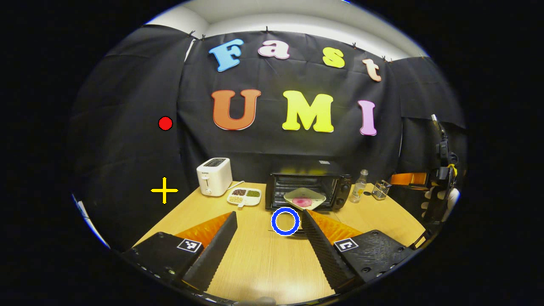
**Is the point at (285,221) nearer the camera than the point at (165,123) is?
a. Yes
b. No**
a.

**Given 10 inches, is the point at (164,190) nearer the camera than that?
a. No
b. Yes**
a.

